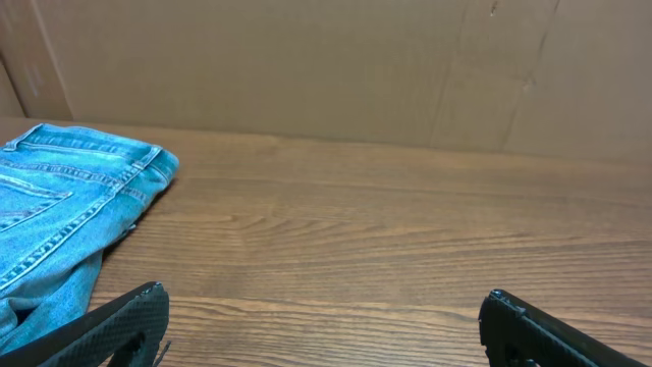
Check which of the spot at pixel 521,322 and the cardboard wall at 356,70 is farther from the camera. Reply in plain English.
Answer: Farther: the cardboard wall at 356,70
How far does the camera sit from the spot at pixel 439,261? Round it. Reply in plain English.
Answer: It's roughly 36 centimetres from the lens.
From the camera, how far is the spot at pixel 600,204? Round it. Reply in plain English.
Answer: About 50 centimetres.
